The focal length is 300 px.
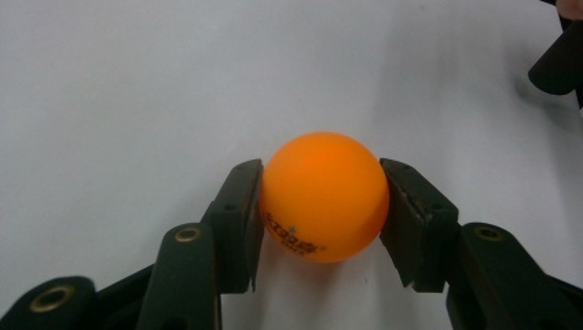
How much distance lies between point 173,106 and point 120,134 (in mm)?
26

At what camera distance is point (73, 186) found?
0.361ft

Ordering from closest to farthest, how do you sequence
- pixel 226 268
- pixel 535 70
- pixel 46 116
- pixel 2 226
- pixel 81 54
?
pixel 226 268
pixel 2 226
pixel 46 116
pixel 81 54
pixel 535 70

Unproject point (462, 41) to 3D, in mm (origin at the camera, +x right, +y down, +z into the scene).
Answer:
(121, -87, 209)

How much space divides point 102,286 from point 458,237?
103 millimetres

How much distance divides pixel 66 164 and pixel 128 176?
0.024m

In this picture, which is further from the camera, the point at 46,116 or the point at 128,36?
the point at 128,36

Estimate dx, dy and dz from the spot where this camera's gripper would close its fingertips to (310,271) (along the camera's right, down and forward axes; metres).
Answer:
(-0.003, 0.031, -0.006)

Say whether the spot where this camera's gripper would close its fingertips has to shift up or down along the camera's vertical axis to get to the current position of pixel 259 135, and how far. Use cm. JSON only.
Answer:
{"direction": "up", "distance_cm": 2.1}

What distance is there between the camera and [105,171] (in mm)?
115

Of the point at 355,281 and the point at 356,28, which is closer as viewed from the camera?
the point at 355,281

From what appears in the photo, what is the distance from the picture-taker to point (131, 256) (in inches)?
3.96

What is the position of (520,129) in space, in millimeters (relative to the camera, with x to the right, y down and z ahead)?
(130, -20, 169)

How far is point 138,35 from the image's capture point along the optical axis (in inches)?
6.27

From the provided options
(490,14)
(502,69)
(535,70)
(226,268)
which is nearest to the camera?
(226,268)

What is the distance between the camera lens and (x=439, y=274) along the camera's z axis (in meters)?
0.068

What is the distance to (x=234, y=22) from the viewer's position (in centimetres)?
17.8

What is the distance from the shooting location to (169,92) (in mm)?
141

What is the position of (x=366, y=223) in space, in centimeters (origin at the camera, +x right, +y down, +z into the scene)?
(1.7, 1.4, 7.0)

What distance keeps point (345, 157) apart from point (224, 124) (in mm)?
81

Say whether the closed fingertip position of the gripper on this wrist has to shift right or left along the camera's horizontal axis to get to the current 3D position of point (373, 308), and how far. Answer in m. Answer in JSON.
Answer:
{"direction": "right", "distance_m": 0.019}

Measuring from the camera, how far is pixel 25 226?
100mm

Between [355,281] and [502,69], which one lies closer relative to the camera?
[355,281]

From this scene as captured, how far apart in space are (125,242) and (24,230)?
3.3cm

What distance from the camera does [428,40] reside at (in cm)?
20.3

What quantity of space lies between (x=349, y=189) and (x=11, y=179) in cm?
12.2

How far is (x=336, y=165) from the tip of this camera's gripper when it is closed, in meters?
0.046
